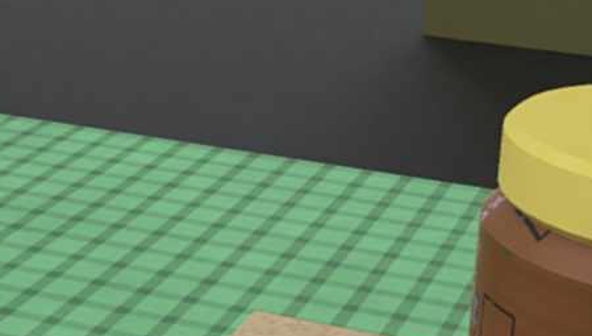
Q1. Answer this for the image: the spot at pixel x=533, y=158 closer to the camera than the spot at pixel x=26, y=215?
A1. yes

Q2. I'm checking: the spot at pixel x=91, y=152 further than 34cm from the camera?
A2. yes

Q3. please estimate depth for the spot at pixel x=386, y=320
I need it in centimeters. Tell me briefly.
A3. Estimated at 54.2cm.

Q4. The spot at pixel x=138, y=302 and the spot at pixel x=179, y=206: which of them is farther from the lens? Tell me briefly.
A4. The spot at pixel x=179, y=206 is the more distant one.

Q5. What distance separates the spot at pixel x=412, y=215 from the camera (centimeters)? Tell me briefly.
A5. Its depth is about 64.8cm.

